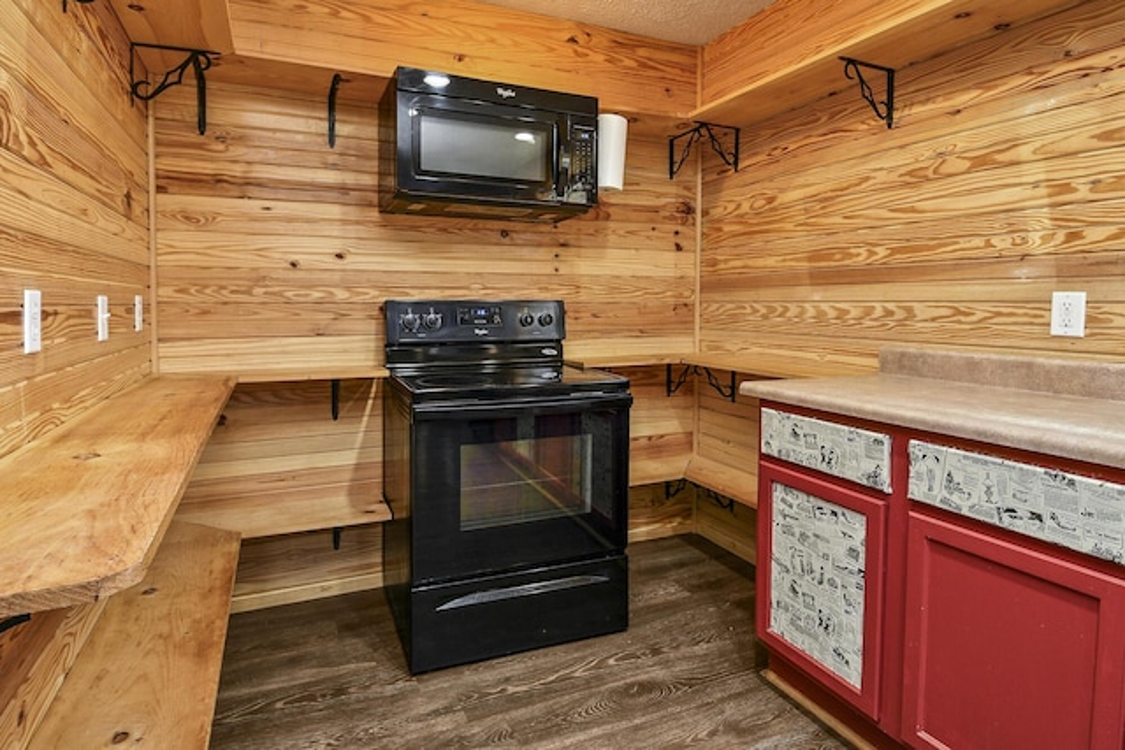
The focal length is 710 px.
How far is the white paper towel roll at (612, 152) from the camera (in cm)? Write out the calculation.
Opposite edges: (612, 113), (612, 190)
Physical span ~ 29.6 cm
Span in the image = 190 - 113 = 77 px
Depth = focal length * physical span / span in the image = 710 * 29.6 / 77 = 272.9 cm
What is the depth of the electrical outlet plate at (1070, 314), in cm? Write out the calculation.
Opposite edges: (1068, 291), (1068, 337)
Physical span ~ 11.7 cm
Span in the image = 337 - 291 = 46 px
Depth = focal length * physical span / span in the image = 710 * 11.7 / 46 = 180.6 cm
